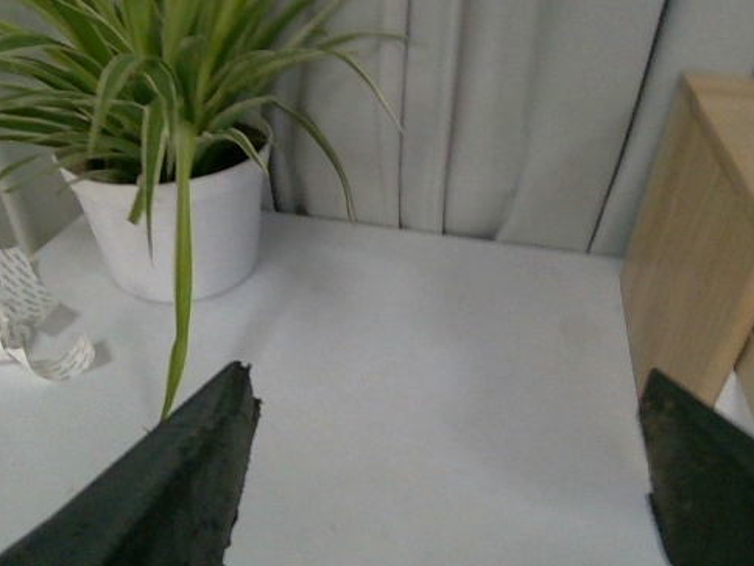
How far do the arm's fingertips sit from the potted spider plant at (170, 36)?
0.435 m
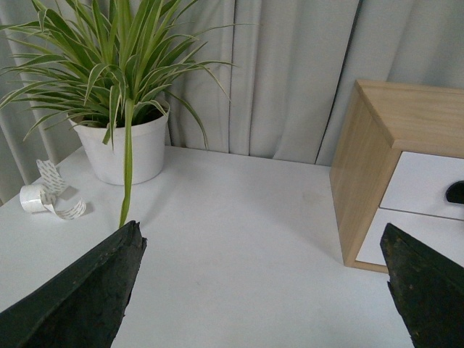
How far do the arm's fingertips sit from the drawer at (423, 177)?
0.306 m
